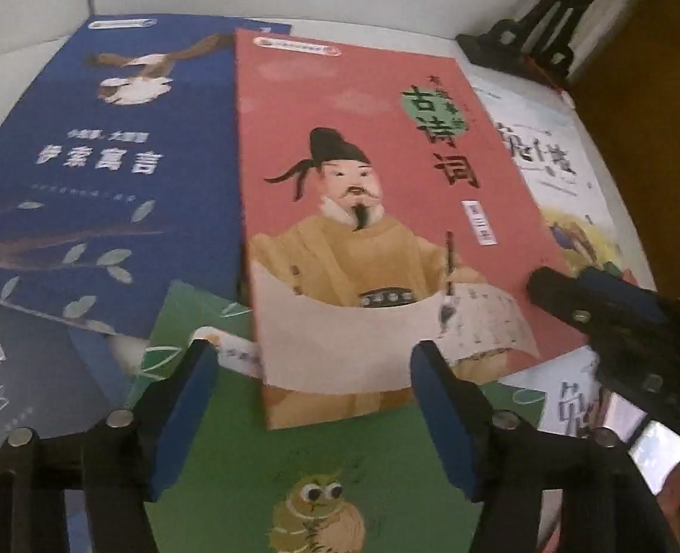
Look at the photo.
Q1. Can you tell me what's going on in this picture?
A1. Several colorful illustrated books with Chinese titles lie overlapping on a pale surface, with dark gripper fingers reaching in from the bottom and right.

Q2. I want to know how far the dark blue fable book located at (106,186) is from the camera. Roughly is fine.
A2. Close to 13 centimeters.

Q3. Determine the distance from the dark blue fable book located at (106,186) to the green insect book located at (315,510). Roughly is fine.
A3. About 16 centimeters apart.

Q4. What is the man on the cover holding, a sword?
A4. No, a writing brush.

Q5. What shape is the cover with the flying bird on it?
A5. It is rectangular.

